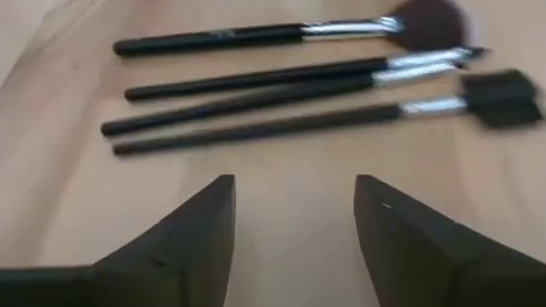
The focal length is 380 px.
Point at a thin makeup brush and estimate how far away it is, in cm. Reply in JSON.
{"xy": [458, 55], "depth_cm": 15.0}
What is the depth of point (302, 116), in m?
0.140
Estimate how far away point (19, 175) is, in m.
0.137
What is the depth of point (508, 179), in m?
0.120
